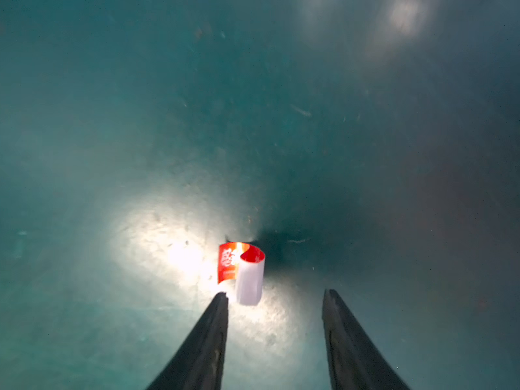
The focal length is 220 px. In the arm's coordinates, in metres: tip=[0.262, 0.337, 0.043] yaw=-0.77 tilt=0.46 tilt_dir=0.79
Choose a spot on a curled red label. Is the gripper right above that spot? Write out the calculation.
Curled red label: pixel (241, 270)
Where the gripper would land: (272, 275)
Gap right in the image ≈ -0.016 m
Gap up in the image ≈ 0.008 m
Image right, in the arm's axes = (cos(yaw), sin(yaw)) = (cos(-0.77), sin(-0.77)) = (0.718, -0.696)
Image up, in the arm's axes = (-sin(yaw), cos(yaw)) = (0.696, 0.718)
Move = gap right · image right + gap up · image up = -0.016 · (0.718, -0.696) + 0.008 · (0.696, 0.718) = (-0.006, 0.017) m
Goal = tip + move = (0.262, 0.337) + (-0.006, 0.017) = (0.256, 0.354) m
Length of the move = √((-0.006)² + 0.017²) = 0.018 m
Lined up (within 0.02 m)? 0.018 < 0.02, so yes
